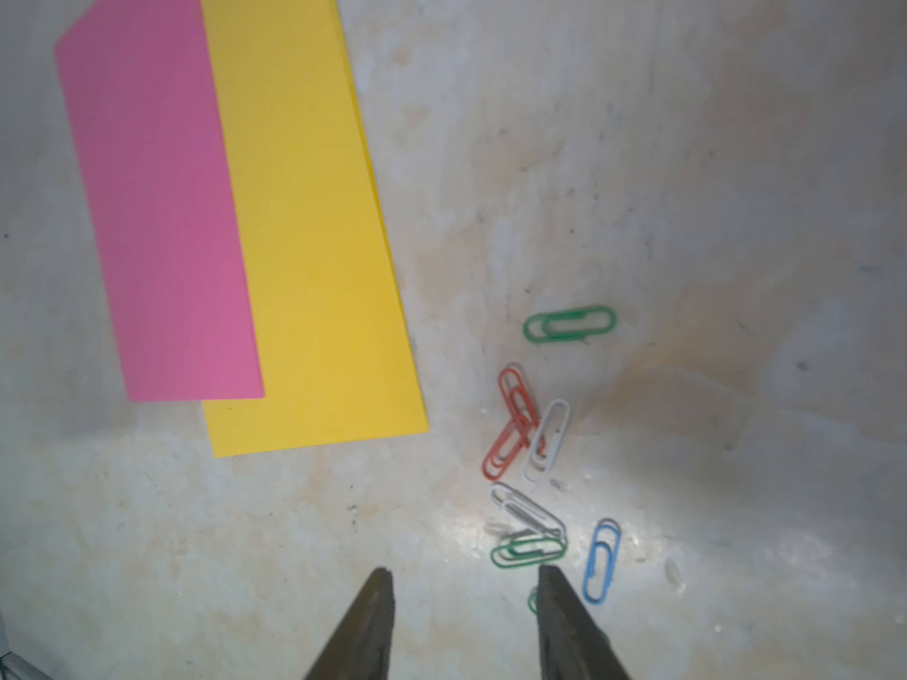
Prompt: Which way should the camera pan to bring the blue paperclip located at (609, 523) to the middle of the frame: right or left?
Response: right

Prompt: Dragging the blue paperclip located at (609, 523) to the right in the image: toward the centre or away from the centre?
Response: away from the centre

